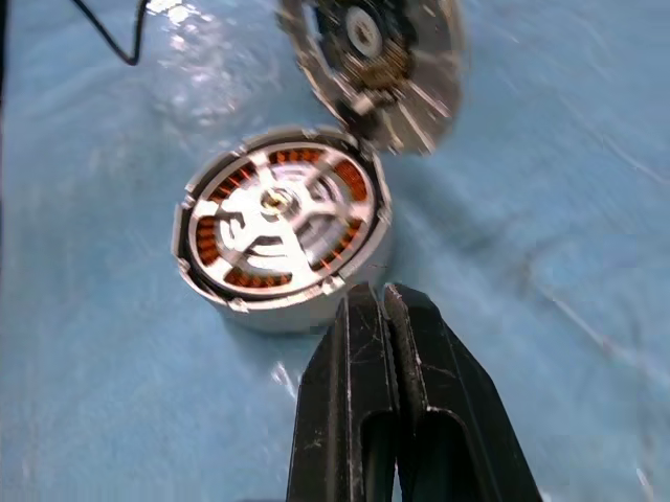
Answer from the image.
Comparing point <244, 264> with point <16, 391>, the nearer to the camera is point <244, 264>.
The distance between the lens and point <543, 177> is 178 mm.
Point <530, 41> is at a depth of 221 mm.
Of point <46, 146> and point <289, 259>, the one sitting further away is point <46, 146>.
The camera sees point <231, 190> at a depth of 176 mm.
